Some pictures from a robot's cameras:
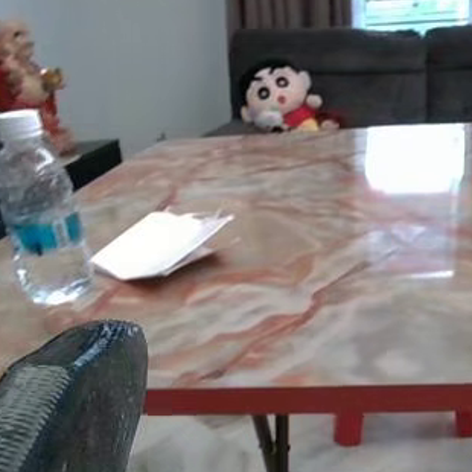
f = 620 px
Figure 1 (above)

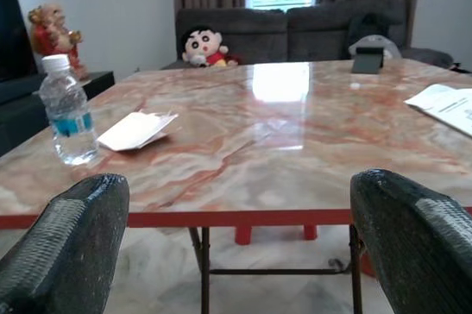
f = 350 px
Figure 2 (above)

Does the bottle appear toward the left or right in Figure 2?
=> left
